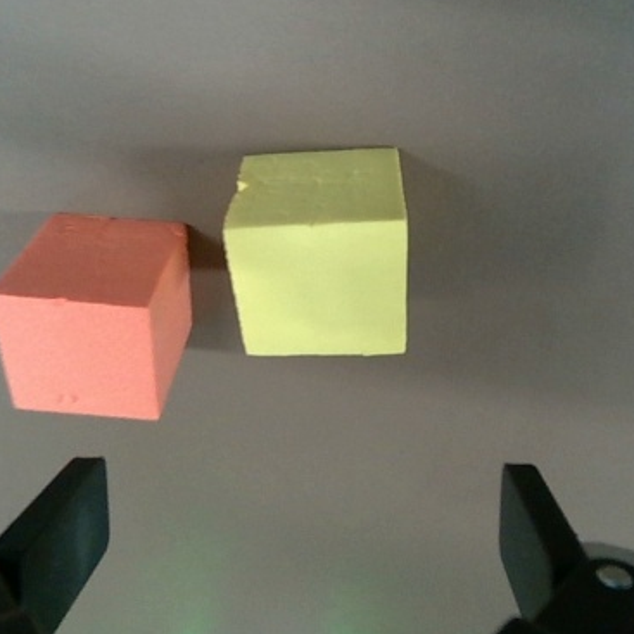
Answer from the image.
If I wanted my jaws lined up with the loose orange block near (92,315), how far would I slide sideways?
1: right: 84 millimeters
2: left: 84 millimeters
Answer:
2
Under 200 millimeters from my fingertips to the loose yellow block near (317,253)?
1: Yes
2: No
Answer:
1
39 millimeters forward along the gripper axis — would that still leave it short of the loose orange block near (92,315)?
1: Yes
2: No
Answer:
1
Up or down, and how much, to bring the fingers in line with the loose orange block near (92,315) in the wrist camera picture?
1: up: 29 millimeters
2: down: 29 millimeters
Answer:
1
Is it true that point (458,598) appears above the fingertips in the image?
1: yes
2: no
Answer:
2
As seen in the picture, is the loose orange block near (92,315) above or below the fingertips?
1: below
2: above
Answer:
2
